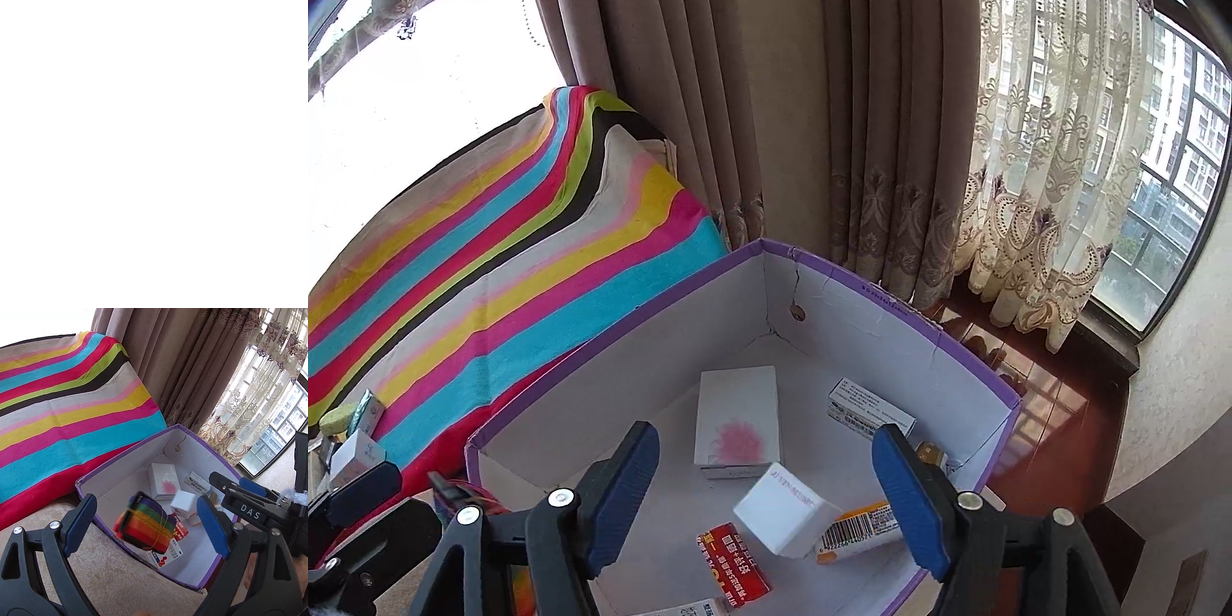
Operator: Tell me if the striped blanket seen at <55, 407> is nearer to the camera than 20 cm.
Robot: No
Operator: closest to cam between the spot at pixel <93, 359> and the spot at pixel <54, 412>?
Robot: spot at pixel <54, 412>
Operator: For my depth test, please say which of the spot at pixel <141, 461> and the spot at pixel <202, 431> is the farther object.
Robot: spot at pixel <202, 431>
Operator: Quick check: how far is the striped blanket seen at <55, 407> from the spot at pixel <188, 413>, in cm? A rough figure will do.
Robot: 81
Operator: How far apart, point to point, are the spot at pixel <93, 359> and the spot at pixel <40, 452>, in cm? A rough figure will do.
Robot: 35
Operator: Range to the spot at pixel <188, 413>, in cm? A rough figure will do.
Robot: 90
